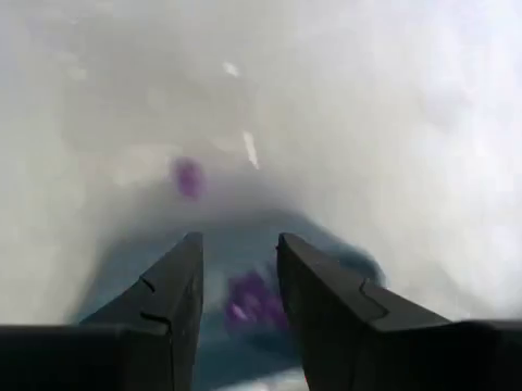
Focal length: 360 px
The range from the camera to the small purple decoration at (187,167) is 196 millimetres.
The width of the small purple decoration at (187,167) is 16 millimetres.
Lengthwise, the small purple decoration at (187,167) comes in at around 24 millimetres.
